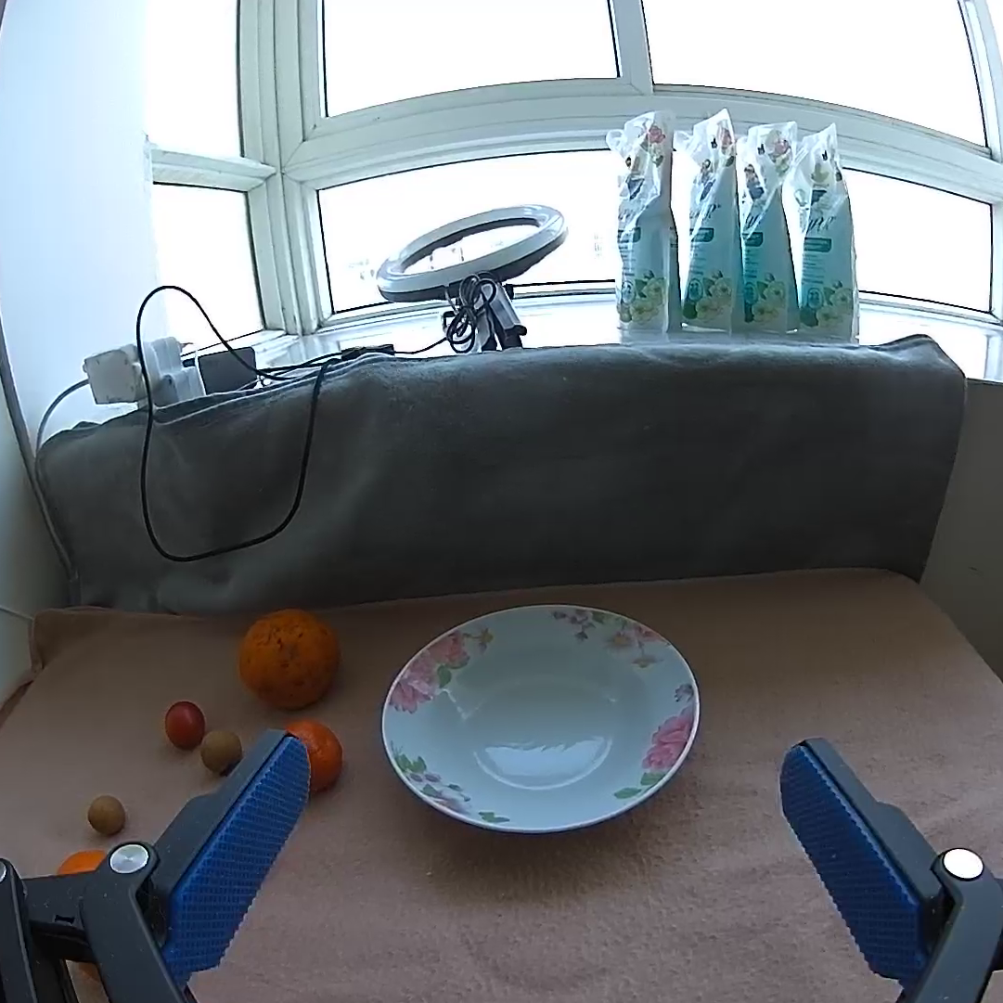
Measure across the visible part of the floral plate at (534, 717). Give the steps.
Actual size: about 17.5 cm
Edge pixels: (382, 718), (697, 718)
Apparent size = 697 - 382 = 315 px
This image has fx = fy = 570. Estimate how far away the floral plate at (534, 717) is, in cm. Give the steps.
Distance from the camera = focal length * actual size / apparent size = 570 * 17.5 / 315 = 31.7 cm
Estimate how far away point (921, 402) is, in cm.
34.3
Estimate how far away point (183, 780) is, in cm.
30.5
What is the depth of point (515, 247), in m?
0.55
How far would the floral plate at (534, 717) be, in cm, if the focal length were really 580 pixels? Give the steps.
Distance from the camera = focal length * actual size / apparent size = 580 * 17.5 / 315 = 32.2 cm
